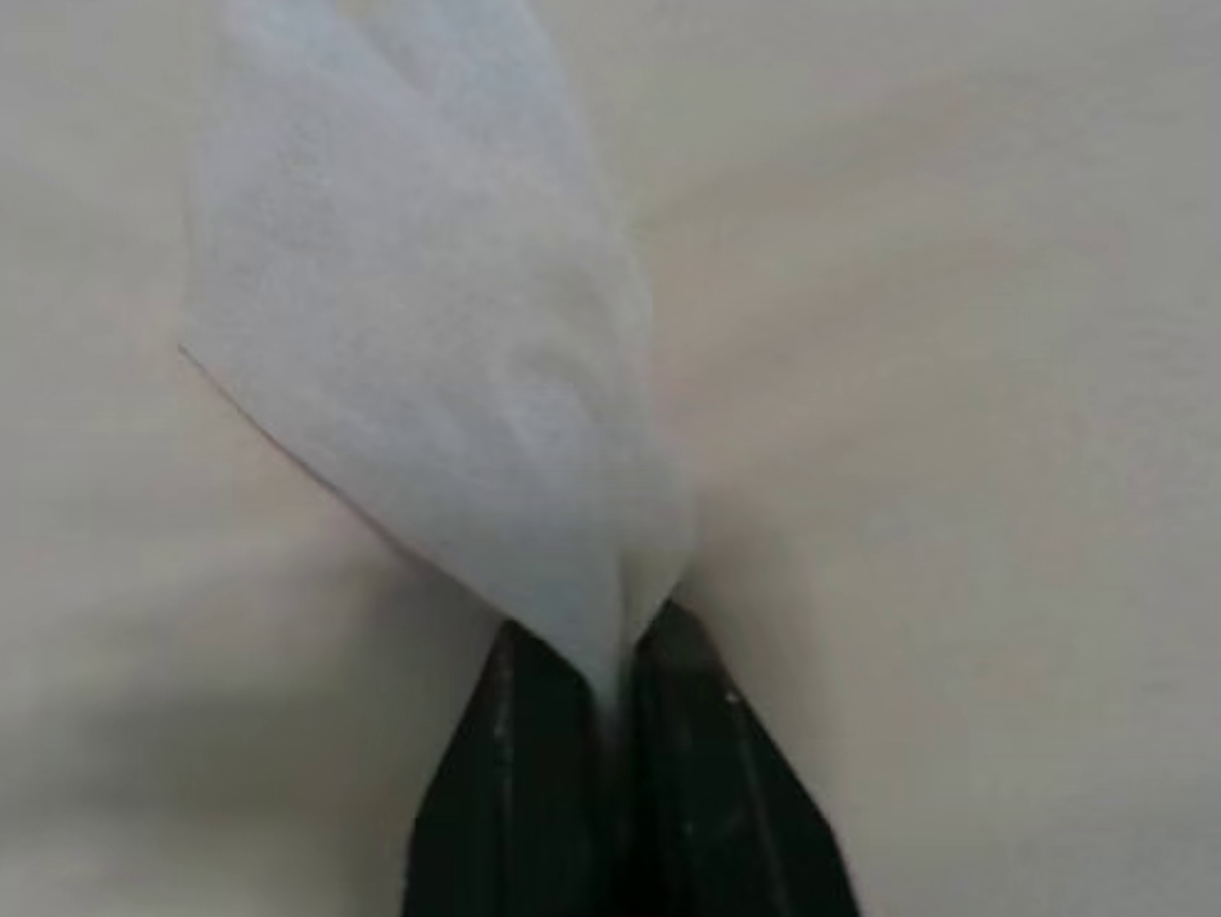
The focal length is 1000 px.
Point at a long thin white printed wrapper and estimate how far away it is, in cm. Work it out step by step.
Position in the image: (421, 305)
Edge pixels: (238, 402), (630, 250)
Span in pixels = sqrt((630 - 238)^2 + (402 - 250)^2) = 420 px
True span: about 4.3 cm
Distance = focal length * true span / span in pixels = 1000 * 4.3 / 420 = 10.2 cm
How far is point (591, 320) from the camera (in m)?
0.098
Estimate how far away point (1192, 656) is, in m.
0.091
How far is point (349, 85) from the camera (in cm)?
10.1
